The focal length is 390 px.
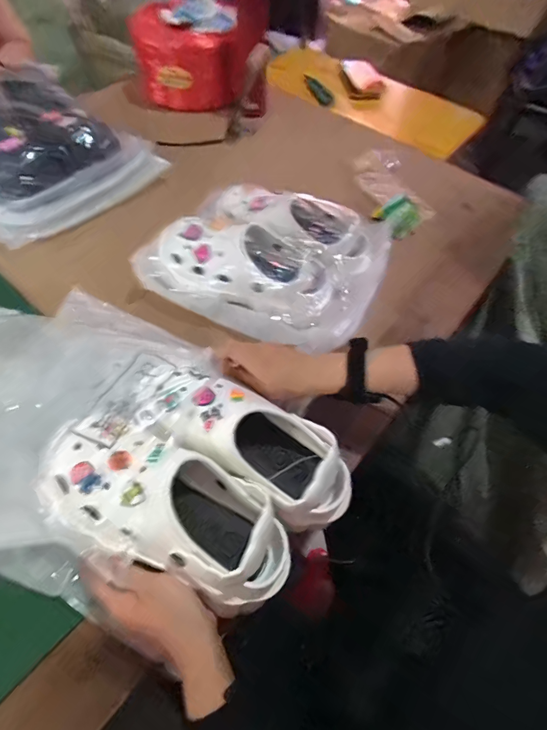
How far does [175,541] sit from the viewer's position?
339 mm

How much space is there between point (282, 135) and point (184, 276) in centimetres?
79.8

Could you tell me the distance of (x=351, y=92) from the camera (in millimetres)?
925

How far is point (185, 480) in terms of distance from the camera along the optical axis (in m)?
0.412

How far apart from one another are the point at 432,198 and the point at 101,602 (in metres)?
0.866

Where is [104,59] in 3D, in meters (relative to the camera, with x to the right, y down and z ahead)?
(-0.457, -0.827, 1.056)

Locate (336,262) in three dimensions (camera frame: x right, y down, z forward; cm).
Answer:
(8.5, -13.9, 52.8)

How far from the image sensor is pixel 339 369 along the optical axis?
446 millimetres

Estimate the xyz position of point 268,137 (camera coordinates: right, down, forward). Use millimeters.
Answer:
(-15, -683, 1168)

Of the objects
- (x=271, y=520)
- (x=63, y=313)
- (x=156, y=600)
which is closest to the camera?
(x=156, y=600)

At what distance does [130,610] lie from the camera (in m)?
0.330

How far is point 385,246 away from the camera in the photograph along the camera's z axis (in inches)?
23.76

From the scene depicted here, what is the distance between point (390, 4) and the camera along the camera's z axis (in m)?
1.852

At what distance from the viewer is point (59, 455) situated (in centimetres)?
37.3

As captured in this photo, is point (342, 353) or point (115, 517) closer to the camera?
point (115, 517)

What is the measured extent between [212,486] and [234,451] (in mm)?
56

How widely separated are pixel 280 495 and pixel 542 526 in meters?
0.446

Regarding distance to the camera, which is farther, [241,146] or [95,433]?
[241,146]

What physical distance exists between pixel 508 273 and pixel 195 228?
21.04 inches

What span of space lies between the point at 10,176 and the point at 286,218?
0.442m

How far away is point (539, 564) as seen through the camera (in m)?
0.580

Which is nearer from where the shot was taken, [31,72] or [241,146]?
[31,72]

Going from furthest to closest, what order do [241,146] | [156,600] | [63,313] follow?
[241,146] > [63,313] > [156,600]
